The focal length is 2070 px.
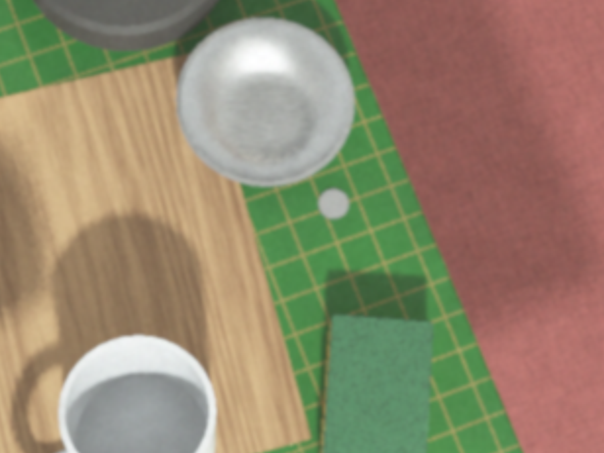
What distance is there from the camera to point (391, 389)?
119.9 centimetres

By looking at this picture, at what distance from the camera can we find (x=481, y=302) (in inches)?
83.93

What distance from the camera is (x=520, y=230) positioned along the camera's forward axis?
2156 millimetres

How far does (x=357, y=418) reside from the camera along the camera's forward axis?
47.00 inches

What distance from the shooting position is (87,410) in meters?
1.221

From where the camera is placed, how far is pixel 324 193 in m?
1.267

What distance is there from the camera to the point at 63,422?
113.1 cm

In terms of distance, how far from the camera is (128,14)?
4.130ft

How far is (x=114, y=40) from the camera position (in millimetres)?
1268
